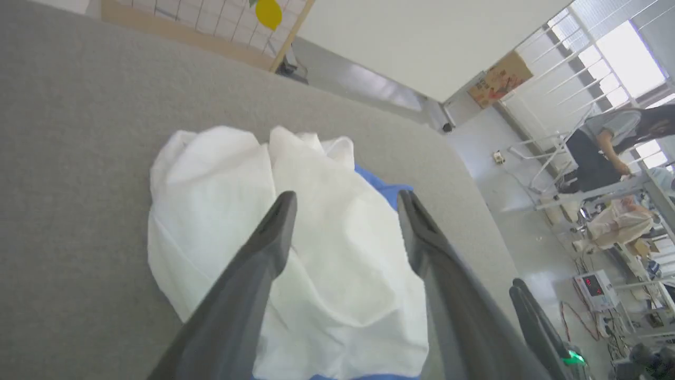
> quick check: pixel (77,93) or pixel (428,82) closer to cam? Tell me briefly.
It looks like pixel (77,93) is nearer.
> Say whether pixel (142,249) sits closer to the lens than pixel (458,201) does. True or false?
True
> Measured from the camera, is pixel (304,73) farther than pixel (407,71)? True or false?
False
